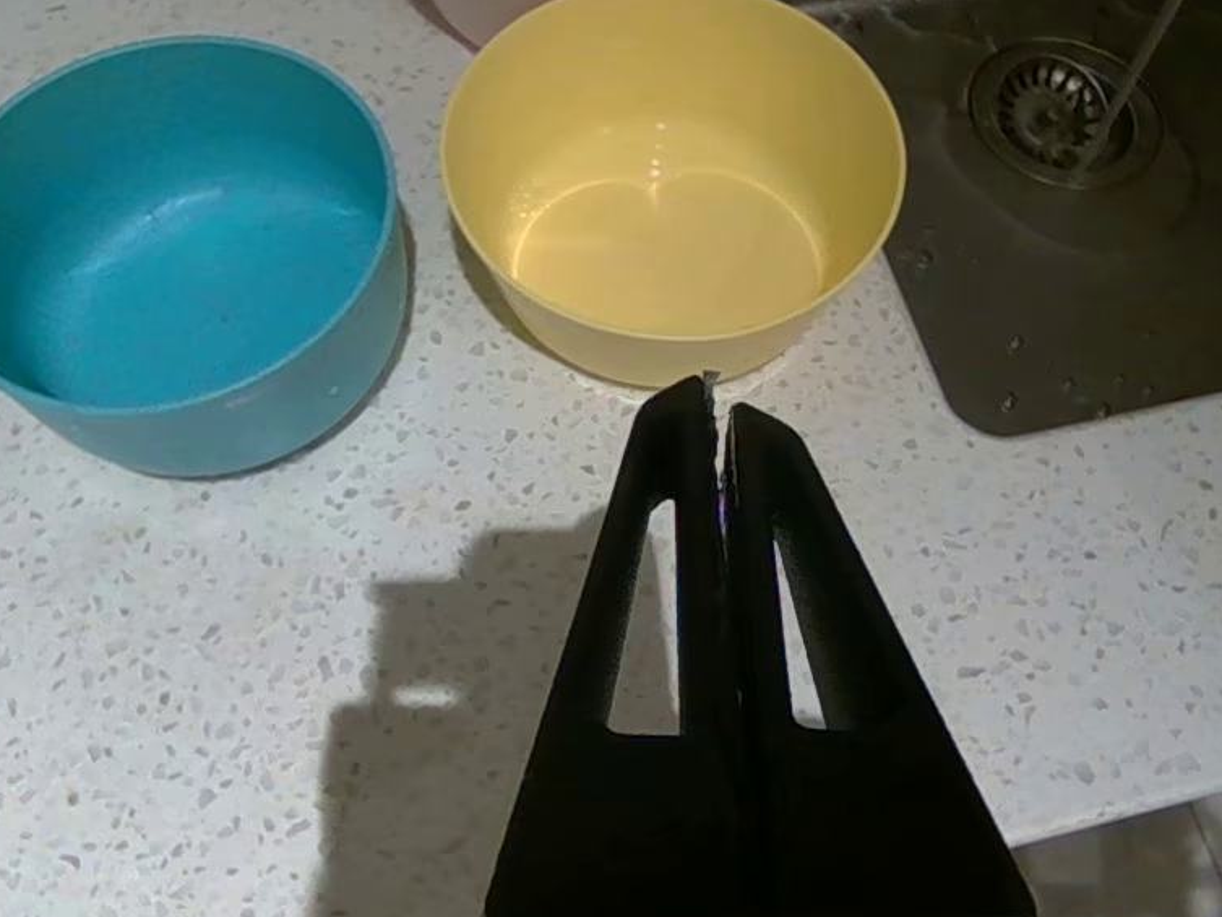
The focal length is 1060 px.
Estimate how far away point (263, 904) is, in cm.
24.5
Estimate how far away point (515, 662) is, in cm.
27.0
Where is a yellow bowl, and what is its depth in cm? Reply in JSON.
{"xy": [672, 124], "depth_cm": 33.5}
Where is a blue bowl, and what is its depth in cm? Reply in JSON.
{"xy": [167, 266], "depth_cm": 31.1}
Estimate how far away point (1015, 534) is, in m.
0.287
